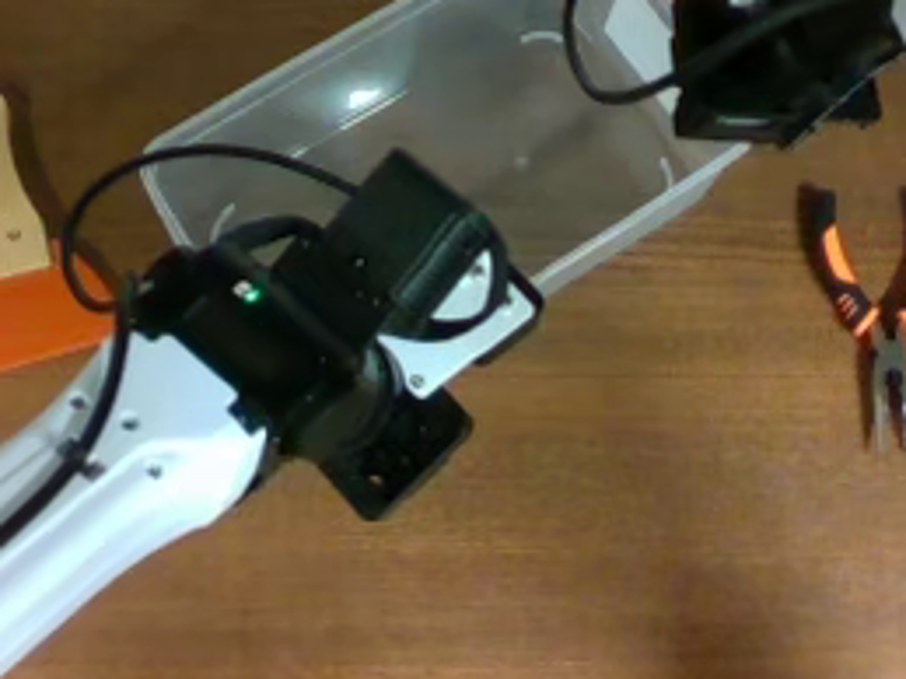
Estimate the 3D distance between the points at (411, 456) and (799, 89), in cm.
24.8
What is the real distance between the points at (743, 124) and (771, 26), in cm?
5.2
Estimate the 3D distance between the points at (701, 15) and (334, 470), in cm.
27.7
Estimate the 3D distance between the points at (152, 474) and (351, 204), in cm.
15.4
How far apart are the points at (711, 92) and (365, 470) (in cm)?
24.0
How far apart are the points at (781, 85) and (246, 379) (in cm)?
33.5
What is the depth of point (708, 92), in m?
0.755
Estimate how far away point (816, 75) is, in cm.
73.2
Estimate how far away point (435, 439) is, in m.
0.714
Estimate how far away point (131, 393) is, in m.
0.519
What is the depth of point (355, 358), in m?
0.567
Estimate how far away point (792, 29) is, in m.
0.726
